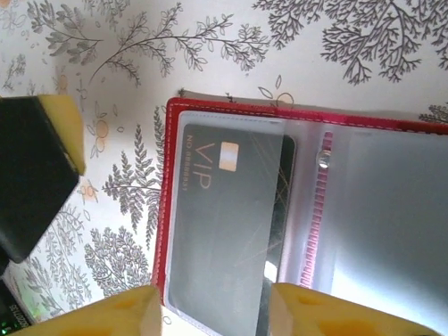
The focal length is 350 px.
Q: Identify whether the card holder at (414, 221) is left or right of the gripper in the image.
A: Right
